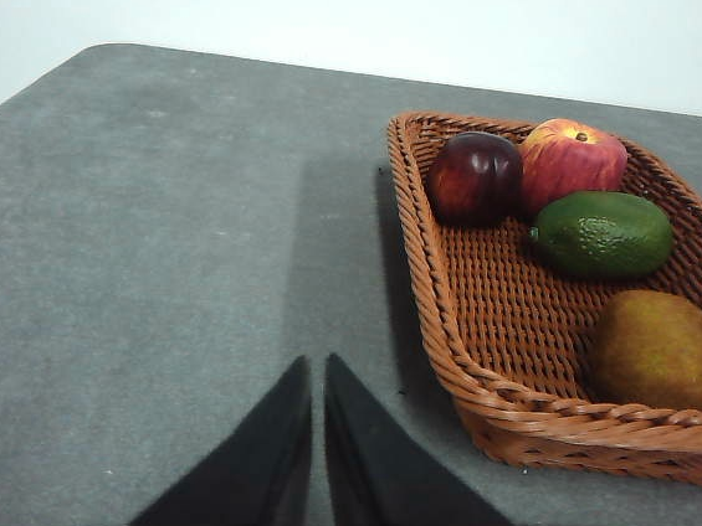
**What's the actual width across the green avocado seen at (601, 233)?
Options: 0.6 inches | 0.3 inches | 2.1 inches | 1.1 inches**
2.1 inches

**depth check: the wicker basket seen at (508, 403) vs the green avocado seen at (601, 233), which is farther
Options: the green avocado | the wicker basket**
the green avocado

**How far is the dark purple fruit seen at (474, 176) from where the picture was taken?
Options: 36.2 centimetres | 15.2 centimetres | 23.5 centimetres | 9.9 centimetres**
36.2 centimetres

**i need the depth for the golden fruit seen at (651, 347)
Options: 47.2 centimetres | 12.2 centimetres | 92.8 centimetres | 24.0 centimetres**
24.0 centimetres

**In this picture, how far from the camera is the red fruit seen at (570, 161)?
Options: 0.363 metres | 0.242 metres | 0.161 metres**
0.363 metres

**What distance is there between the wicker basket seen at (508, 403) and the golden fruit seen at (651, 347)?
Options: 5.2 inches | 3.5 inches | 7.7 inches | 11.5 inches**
3.5 inches

